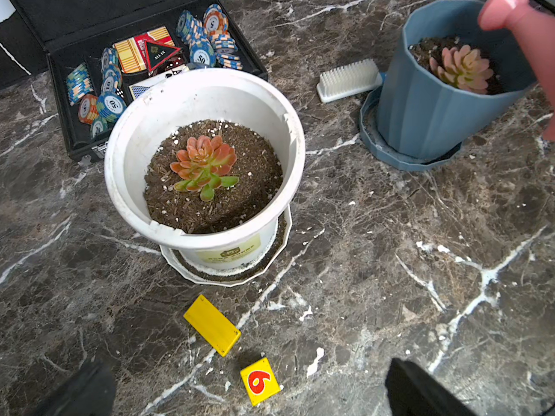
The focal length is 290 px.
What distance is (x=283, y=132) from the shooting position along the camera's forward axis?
0.257 meters

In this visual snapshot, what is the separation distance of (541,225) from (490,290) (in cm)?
10.8

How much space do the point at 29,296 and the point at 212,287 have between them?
0.216 meters

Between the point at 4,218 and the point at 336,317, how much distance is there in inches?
17.12

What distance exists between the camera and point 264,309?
0.319 m

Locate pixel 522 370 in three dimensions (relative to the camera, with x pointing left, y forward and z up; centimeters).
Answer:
(-24.1, 31.2, -15.2)

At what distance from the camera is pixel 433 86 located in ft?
0.966

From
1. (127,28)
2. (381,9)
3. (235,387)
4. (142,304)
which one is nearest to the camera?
(235,387)

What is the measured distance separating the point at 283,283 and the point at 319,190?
12.2 centimetres

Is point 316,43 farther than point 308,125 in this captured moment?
Yes

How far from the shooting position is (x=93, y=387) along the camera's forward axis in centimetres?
7.9

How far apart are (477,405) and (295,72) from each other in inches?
17.55

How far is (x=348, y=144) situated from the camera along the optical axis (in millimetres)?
411

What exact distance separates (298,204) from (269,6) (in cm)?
37.0

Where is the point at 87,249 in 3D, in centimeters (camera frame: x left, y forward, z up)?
(23.6, 33.4, -4.8)

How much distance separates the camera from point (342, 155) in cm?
40.4

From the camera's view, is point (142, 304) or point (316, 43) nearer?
point (142, 304)

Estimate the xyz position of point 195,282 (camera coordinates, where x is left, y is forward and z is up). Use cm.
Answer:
(9.2, 30.8, -7.7)

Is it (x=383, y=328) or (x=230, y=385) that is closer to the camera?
(x=230, y=385)

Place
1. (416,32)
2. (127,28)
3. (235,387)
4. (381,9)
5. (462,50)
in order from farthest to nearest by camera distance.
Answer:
(381,9) → (127,28) → (416,32) → (462,50) → (235,387)

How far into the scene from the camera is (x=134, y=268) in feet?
1.078

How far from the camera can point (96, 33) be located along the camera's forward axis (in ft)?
1.406

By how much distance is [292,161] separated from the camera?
0.767 ft
